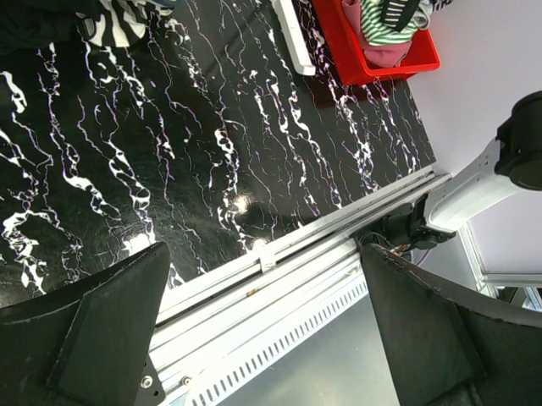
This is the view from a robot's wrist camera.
How far is the surface at (x=399, y=193) from me, looking through this camera? Round it. Use a full sentence. Answer: The distance between the lens and the surface at (x=399, y=193) is 75 centimetres.
Of the two, the surface at (x=460, y=23) and the surface at (x=68, y=17), which one is farther back? Use a full sentence. Answer: From the camera's viewpoint, the farther of the surface at (x=460, y=23) and the surface at (x=68, y=17) is the surface at (x=460, y=23).
Along the viewing direction, how far away is the surface at (x=164, y=378)? Round it. Use a full sentence. Answer: The estimated depth of the surface at (x=164, y=378) from the camera is 43 centimetres.
